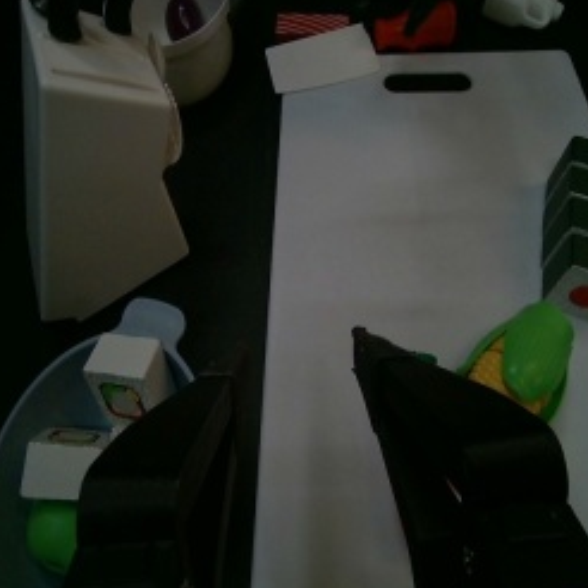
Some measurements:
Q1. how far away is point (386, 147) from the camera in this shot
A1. 31 cm.

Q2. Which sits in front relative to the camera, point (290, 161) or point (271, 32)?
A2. Point (290, 161).

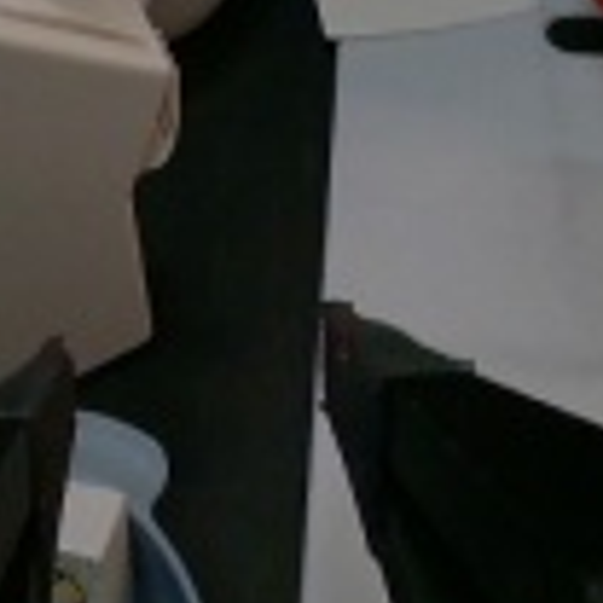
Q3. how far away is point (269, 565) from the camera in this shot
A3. 31 cm.

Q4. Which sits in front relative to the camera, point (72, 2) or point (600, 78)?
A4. Point (72, 2).

